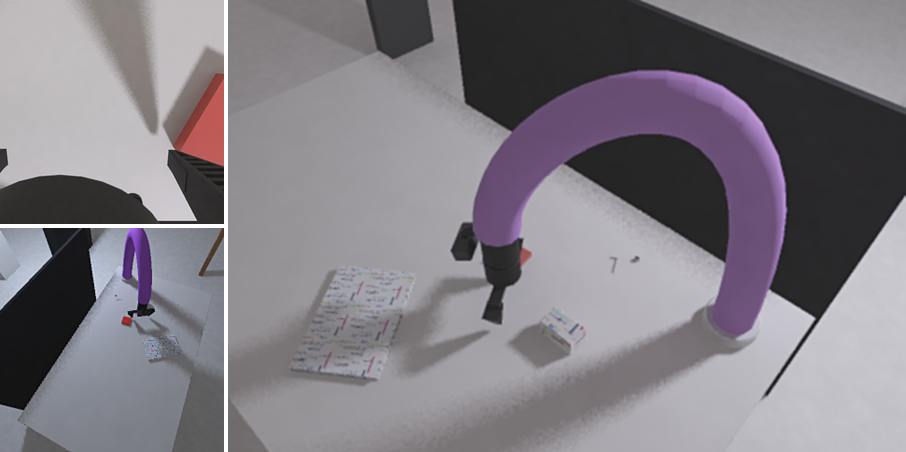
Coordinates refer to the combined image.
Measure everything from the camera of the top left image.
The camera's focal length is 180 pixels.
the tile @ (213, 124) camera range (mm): 106
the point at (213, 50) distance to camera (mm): 105
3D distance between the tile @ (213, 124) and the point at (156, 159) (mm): 41
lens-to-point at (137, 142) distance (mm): 119
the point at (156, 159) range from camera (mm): 123
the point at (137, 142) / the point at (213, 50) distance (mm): 71
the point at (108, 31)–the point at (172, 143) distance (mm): 81
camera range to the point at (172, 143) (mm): 120
